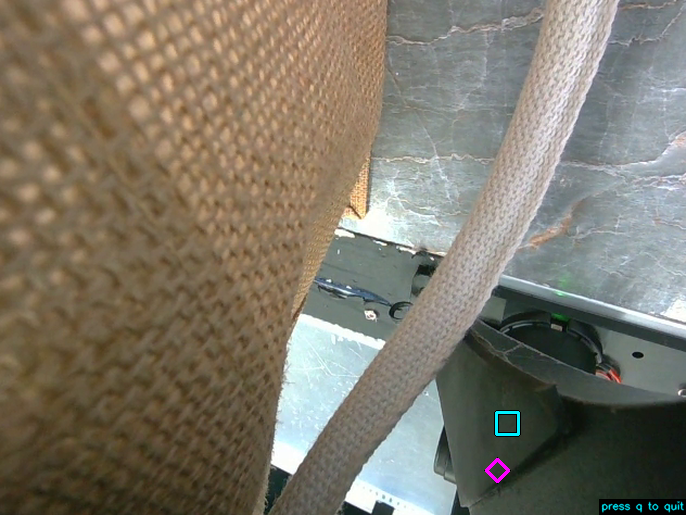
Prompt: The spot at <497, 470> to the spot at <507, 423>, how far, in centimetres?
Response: 1.3

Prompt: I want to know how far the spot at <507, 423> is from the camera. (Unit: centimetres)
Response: 7.9

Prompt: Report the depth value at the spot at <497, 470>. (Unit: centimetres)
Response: 8.4

